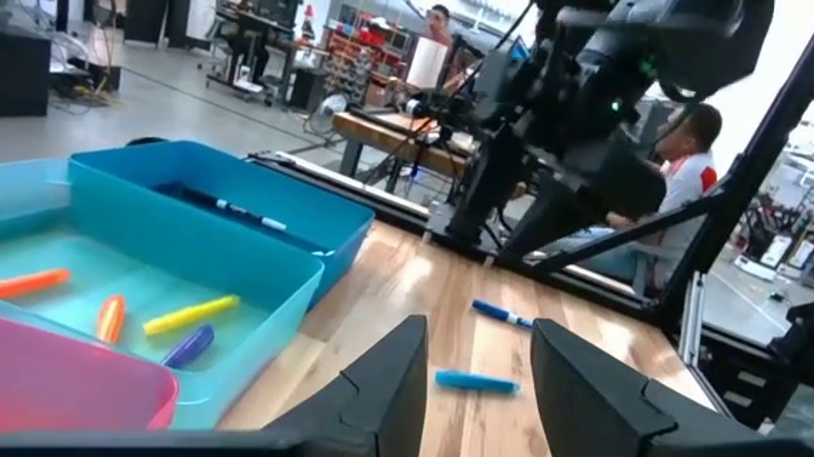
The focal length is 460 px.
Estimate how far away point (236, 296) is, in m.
0.407
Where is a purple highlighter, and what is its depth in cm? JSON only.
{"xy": [183, 354], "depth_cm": 32.2}
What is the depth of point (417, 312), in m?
0.526
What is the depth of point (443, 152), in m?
1.664
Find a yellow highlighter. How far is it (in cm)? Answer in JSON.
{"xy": [190, 314], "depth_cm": 36.1}
